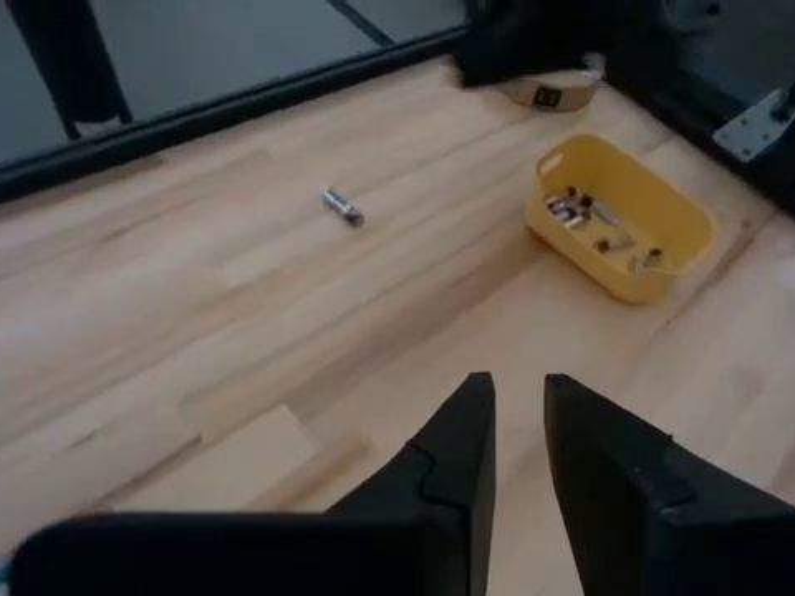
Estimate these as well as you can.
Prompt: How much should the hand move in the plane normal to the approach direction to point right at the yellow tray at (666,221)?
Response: right: 17.1 cm, down: 4.2 cm

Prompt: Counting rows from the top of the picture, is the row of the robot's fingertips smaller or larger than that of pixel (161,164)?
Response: larger

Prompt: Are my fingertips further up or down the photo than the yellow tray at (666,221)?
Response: down

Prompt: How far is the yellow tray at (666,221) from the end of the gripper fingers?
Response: 43.3 cm

